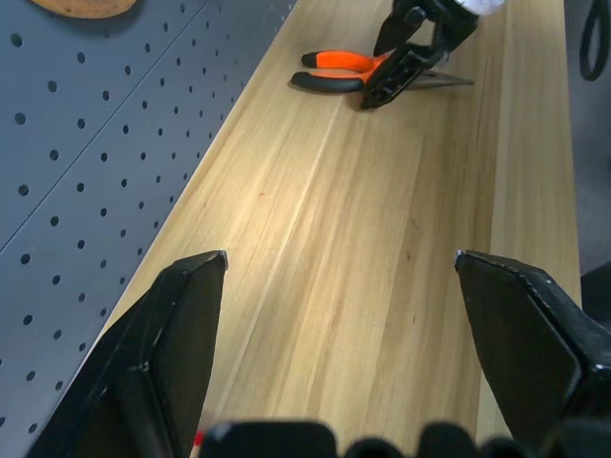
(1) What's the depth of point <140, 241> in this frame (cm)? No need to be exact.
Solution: 28
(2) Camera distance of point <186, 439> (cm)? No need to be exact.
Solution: 7
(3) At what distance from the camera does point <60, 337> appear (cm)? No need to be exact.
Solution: 23
